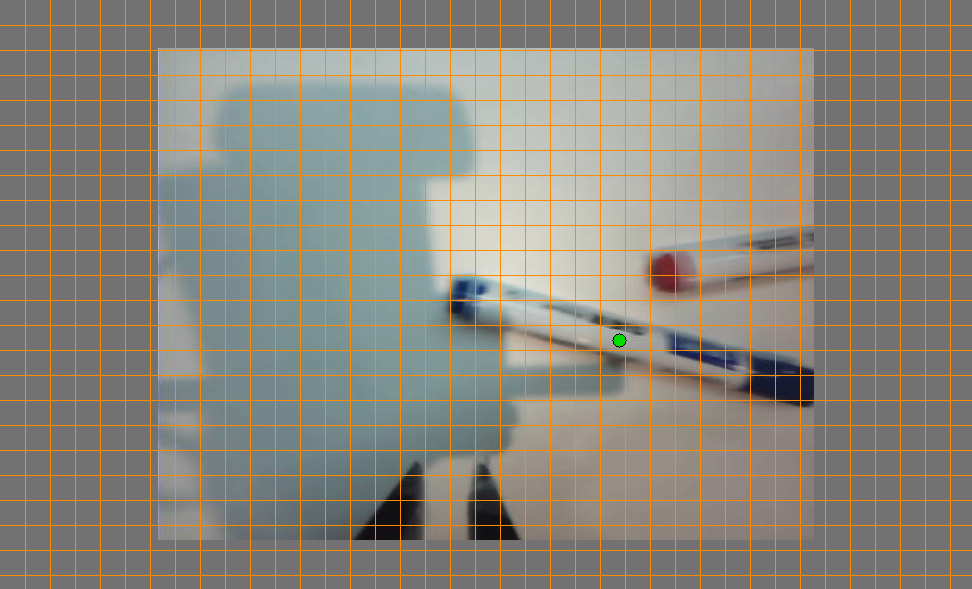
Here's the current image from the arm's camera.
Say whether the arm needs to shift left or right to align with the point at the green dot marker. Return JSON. {"answer": "right"}
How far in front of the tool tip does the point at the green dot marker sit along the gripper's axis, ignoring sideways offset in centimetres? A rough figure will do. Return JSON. {"answer_cm": 7}
